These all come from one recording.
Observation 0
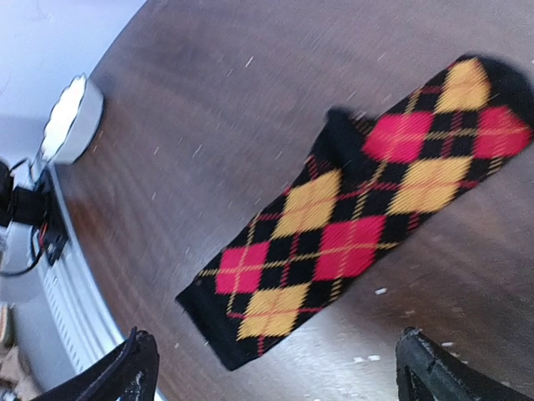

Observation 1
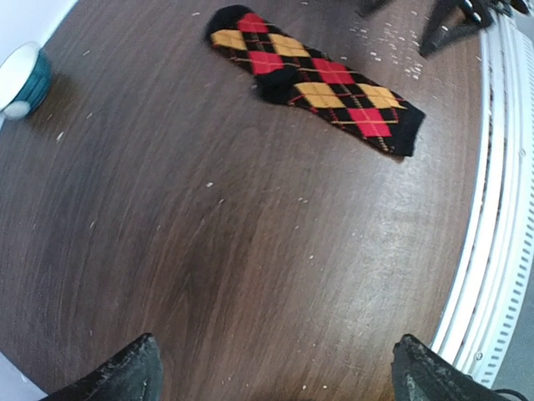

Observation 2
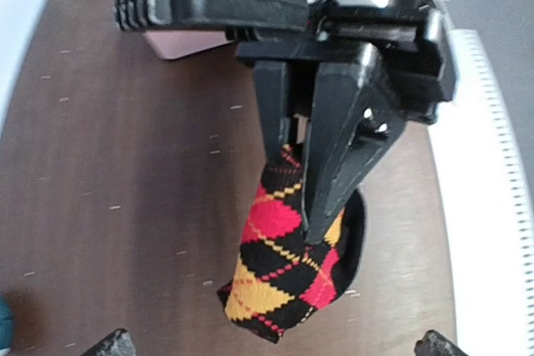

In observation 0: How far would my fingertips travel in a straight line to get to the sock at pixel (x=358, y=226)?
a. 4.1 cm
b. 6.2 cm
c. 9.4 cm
c
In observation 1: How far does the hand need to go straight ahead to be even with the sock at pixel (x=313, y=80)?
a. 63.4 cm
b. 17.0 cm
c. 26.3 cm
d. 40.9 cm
c
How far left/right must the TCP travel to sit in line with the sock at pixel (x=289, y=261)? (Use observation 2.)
right 0.5 cm
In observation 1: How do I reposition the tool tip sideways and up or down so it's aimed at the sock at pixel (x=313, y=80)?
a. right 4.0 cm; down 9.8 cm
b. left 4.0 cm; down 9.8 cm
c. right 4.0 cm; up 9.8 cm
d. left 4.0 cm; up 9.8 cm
c
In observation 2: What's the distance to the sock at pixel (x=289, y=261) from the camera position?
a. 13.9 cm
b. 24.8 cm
a
